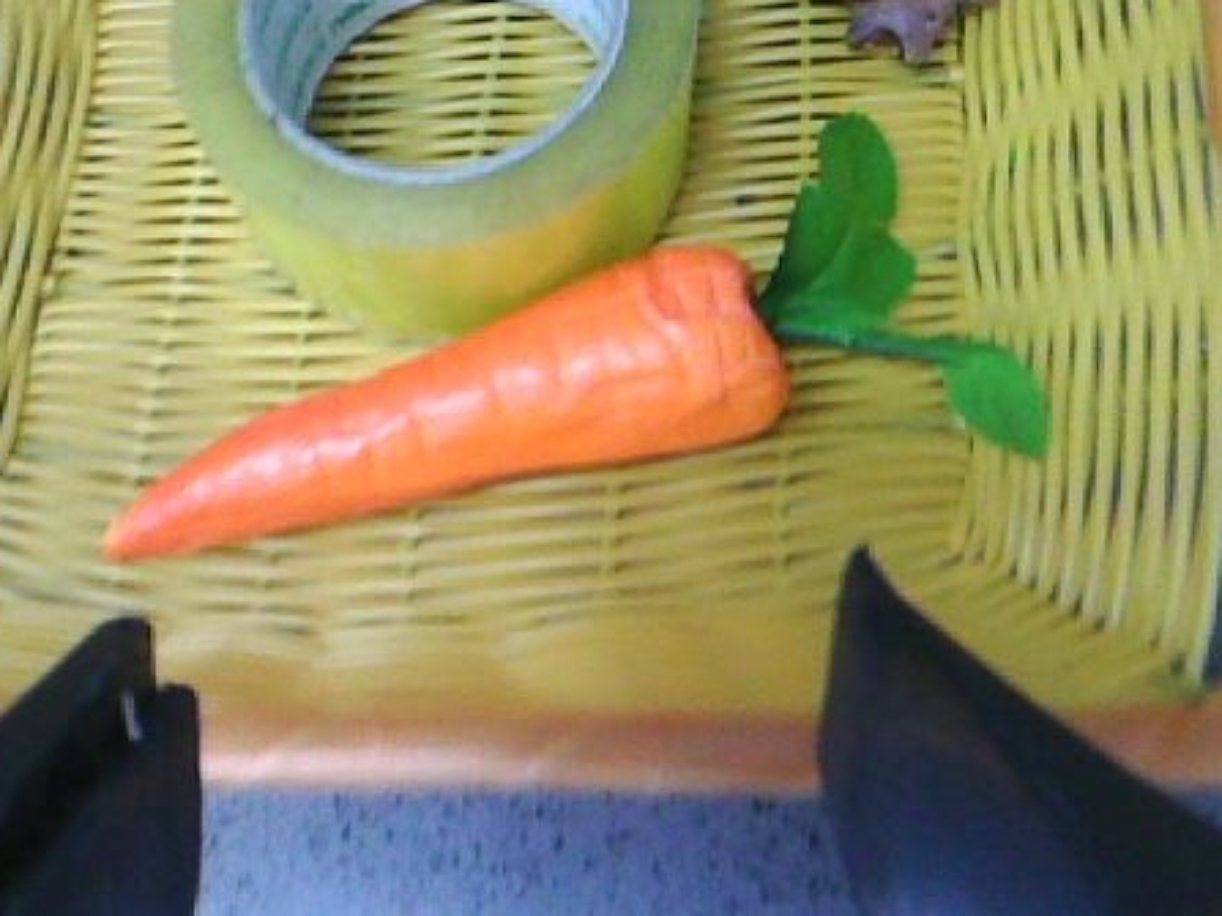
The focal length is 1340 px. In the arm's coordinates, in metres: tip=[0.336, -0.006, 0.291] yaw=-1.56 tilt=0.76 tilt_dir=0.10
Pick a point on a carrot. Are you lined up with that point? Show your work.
Carrot: pixel (652, 356)
Going straight down, the gripper lands at: (566, 794)
Error right in the image ≈ 0.020 m
Error up in the image ≈ 0.081 m
Image right, in the arm's axes = (cos(yaw), sin(yaw)) = (cos(-1.56), sin(-1.56)) = (0.011, -1.000)
Image up, in the arm's axes = (-sin(yaw), cos(yaw)) = (1.000, 0.011)
Move = error right * image right + error up * image up = 0.020 * (0.011, -1.000) + 0.081 * (1.000, 0.011) = (0.081, -0.019) m
New position = tip + move = (0.336, -0.006) + (0.081, -0.019) = (0.417, -0.025) m
Length of the move = sqrt(0.081^2 + (-0.019)^2) = 0.083 m
Lined up (within 0.02 m)? 0.083 >= 0.02, so no
